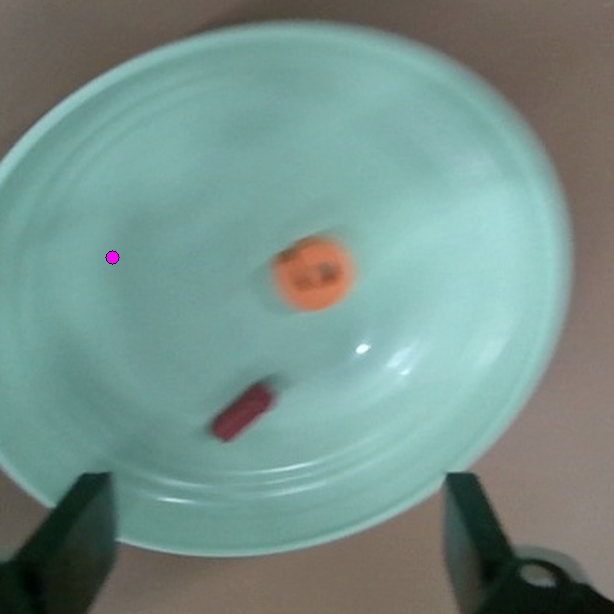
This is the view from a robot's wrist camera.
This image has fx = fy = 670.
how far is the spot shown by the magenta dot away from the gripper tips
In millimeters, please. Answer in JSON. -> {"result_mm": 92}
